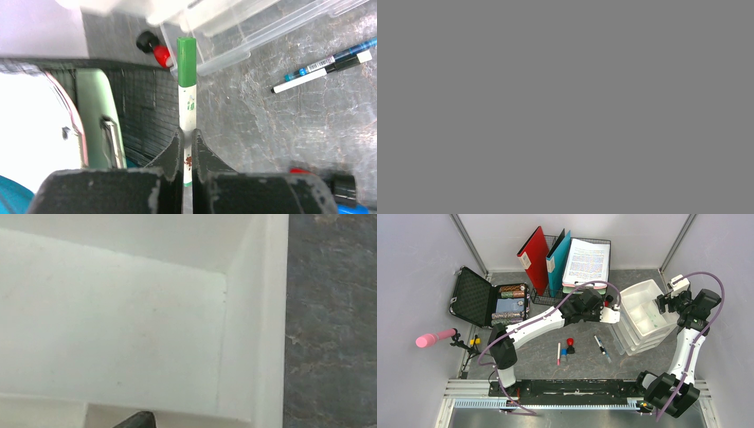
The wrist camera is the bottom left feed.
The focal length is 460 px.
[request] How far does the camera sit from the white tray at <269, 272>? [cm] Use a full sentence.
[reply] As far as I can tell, the white tray at <269, 272> is 17.1 cm from the camera.
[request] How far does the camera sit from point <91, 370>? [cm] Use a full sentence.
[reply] As far as I can tell, point <91, 370> is 20.0 cm from the camera.
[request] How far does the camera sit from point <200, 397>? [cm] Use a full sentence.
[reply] As far as I can tell, point <200, 397> is 20.5 cm from the camera.
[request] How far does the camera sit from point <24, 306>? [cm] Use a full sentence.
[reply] As far as I can tell, point <24, 306> is 20.8 cm from the camera.
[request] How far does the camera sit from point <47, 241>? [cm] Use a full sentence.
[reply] As far as I can tell, point <47, 241> is 22.2 cm from the camera.
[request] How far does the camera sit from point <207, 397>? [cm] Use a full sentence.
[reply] As far as I can tell, point <207, 397> is 20.6 cm from the camera.
